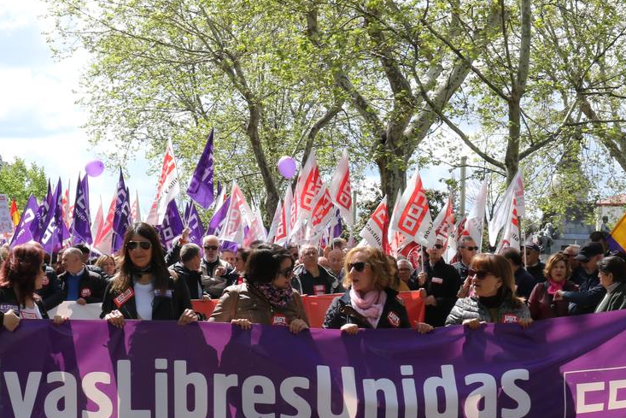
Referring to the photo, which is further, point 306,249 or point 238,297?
point 306,249

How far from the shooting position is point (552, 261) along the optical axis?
1084 cm

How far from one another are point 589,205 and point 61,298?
33965 millimetres

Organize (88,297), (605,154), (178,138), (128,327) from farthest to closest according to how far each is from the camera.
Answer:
1. (178,138)
2. (605,154)
3. (88,297)
4. (128,327)

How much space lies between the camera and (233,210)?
70.5 ft

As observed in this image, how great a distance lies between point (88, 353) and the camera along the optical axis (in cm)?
639

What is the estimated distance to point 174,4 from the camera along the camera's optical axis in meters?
29.8

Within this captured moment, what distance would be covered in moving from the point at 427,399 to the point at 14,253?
263 centimetres

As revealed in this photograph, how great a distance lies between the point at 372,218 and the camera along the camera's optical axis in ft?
56.9

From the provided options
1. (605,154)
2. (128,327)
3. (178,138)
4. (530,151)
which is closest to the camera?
(128,327)

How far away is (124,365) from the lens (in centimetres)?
641

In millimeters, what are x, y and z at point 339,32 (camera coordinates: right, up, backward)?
(408, 2783, -18148)

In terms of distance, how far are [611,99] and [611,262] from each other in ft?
61.8

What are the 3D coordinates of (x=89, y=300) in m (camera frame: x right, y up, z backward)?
(-2.29, -0.93, -11.38)

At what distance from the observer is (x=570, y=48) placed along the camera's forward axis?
2581cm

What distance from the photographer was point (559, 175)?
3912 cm

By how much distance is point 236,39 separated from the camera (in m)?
29.9

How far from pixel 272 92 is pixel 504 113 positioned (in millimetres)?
9112

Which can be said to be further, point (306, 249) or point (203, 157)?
point (203, 157)

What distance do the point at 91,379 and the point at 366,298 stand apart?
5.78 ft

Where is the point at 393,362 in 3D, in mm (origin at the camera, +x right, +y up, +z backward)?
(474, -905, -6674)

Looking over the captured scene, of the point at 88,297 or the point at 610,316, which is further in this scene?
the point at 88,297

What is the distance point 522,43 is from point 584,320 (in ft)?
30.1
